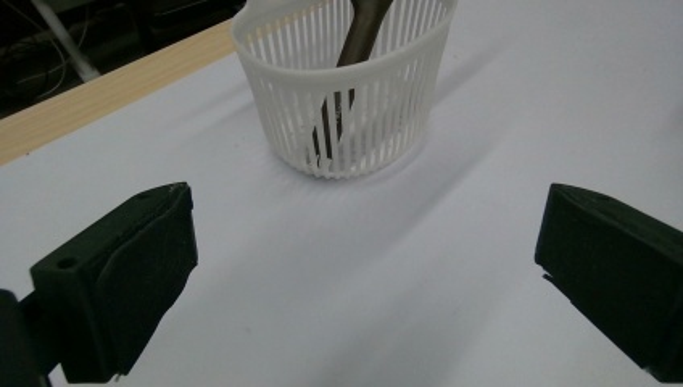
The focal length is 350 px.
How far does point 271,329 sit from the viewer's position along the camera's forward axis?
0.182 metres

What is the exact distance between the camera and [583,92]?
294 millimetres

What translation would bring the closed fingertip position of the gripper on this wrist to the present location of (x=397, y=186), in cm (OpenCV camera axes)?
(2.8, -0.7, 12.6)

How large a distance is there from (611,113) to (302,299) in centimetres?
28.0

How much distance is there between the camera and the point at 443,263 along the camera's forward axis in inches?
7.97

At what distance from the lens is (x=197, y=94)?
0.304 meters

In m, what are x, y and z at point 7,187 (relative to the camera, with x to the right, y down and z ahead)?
(-0.235, -0.004, 0.244)

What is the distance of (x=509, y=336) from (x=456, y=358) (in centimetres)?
3.1

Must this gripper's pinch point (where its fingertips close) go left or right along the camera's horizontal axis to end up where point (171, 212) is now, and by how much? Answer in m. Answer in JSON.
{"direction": "left", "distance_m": 0.049}

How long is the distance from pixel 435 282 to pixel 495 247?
0.045 metres

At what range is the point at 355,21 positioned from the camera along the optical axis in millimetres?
220

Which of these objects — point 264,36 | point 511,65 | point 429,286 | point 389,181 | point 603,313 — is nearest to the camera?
point 603,313

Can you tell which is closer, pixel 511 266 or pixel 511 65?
pixel 511 266

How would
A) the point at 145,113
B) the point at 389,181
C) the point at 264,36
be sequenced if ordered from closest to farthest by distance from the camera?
the point at 264,36
the point at 389,181
the point at 145,113

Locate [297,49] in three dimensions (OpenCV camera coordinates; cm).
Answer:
(-3.1, -9.9, 23.9)

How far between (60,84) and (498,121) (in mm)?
1693

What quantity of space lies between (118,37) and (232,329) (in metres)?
1.862

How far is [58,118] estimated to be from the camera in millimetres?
320

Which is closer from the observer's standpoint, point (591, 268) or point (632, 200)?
point (591, 268)

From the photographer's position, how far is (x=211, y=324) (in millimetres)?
184

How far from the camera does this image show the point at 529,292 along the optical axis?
0.191 meters

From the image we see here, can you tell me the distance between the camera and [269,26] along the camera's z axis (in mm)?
216

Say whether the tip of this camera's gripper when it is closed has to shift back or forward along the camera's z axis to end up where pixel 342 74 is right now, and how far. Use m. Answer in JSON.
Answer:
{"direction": "forward", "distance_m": 0.052}

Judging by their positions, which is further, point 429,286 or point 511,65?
point 511,65

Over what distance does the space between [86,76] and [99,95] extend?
132.8cm

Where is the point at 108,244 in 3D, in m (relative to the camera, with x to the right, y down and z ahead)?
(-0.042, 0.009, 0.063)

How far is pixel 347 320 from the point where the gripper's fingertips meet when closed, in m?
0.097
